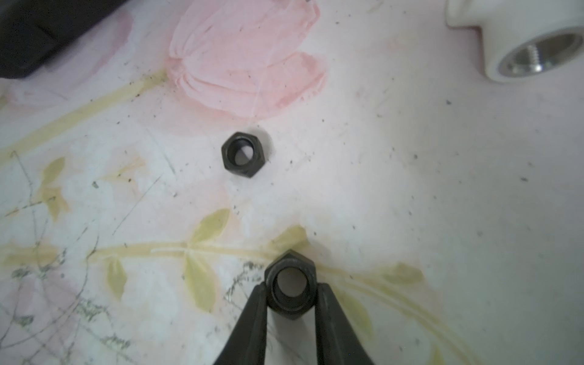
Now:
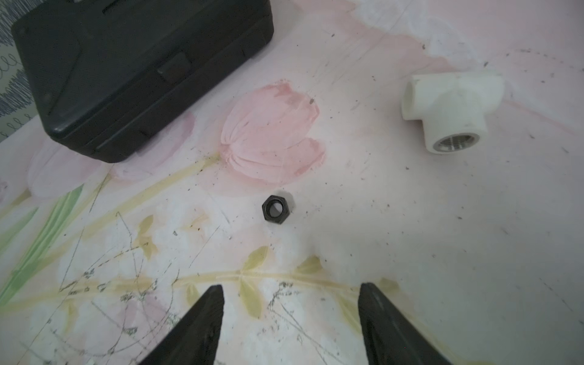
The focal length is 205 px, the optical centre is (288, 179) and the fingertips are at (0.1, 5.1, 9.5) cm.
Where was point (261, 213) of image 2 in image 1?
[221, 159]
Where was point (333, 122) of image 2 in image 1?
[339, 30]
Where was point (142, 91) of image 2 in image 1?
out of view
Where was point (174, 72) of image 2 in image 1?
out of view
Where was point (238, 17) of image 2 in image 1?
out of view
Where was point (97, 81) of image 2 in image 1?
out of view
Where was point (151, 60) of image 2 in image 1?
out of view
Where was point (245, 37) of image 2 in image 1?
out of view
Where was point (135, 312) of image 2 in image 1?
[32, 295]
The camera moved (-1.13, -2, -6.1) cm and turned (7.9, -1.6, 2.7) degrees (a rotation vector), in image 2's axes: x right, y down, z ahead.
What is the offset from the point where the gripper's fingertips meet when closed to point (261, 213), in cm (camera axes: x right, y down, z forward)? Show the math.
Match in image 1: (221, 159)
Lens distortion: small
Without the rotation = (221, 159) rotated by (-7.9, 1.6, -2.7) degrees = (227, 190)
Parallax in x = 227 − 261 = -34 px
Pixels from centre = 227 − 288 = -61 px
Depth = (focal length × move right − pixels from centre × move ahead) / parallax = (205 × (-1.13) − (-61) × (-6.1)) / (-34) = (-231.65 − 372.1) / (-34) = -603.75 / (-34) = 17.8 cm
Right of the camera ≈ -2.4 cm
Down from the camera ≈ 2.7 cm
Offset = (right, down, depth) − fingertips = (-2.4, 2.7, 17.8) − (0.1, 5.1, 9.5) = (-2.5, -2.4, 8.3) cm
Is that point where the fingertips would close? no
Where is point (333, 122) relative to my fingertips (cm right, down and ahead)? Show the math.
Match in image 1: (339, 30)
Lens distortion: small
Without the rotation = (339, 30) rotated by (-7.9, 1.6, -2.7) degrees = (335, 67)
Parallax in y = 67 − 122 = -55 px
Pixels from centre = 67 − 179 = -112 px
Depth = (focal length × move down − pixels from centre × move ahead) / parallax = (205 × (-2) − (-112) × (-6.1)) / (-55) = (-410 − 683.2) / (-55) = -1093.2 / (-55) = 19.9 cm
Right of the camera ≈ 4.3 cm
Down from the camera ≈ -5.2 cm
Offset = (right, down, depth) − fingertips = (4.3, -5.2, 19.9) − (0.1, 5.1, 9.5) = (4.2, -10.3, 10.4) cm
Is that point where the fingertips would close? no
